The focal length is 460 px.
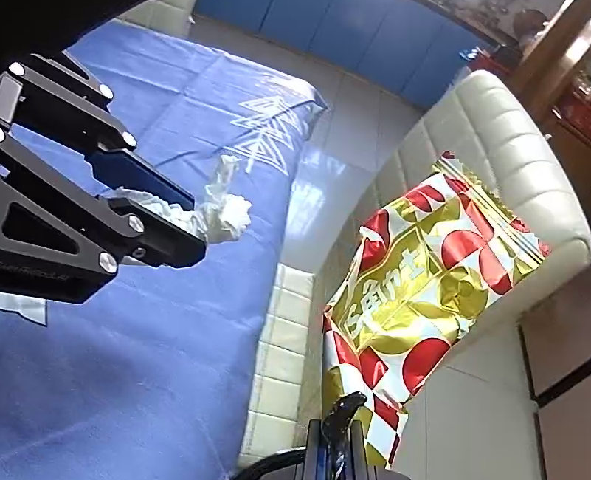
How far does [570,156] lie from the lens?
1552 millimetres

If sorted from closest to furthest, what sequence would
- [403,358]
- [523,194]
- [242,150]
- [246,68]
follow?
1. [403,358]
2. [523,194]
3. [242,150]
4. [246,68]

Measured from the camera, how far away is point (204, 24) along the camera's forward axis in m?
2.983

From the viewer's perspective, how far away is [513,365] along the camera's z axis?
1.624 meters

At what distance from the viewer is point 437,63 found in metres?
2.990

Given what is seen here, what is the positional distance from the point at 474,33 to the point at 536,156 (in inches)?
115.50

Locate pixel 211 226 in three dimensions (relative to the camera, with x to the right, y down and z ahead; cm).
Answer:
(-3.6, -0.7, 19.4)

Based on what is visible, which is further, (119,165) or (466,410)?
(466,410)

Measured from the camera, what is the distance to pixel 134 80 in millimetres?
580

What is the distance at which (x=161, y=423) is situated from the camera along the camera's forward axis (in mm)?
279

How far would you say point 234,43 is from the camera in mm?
2879

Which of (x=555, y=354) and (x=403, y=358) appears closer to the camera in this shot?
(x=403, y=358)

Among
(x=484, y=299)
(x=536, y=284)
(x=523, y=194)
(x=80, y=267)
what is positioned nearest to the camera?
(x=80, y=267)

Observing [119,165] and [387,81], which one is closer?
[119,165]

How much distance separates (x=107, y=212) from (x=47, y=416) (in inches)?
7.47

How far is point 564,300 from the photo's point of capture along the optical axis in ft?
5.175

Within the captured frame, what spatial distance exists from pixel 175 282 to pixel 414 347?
25.3 centimetres

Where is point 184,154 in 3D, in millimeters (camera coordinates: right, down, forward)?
(-123, -98, 494)

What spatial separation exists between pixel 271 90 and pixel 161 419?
542 millimetres

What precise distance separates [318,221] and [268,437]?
4.135 feet

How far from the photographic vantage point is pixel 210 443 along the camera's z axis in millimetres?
284

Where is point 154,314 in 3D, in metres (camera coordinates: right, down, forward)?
(-0.110, 0.055, 0.338)

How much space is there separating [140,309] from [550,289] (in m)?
0.323
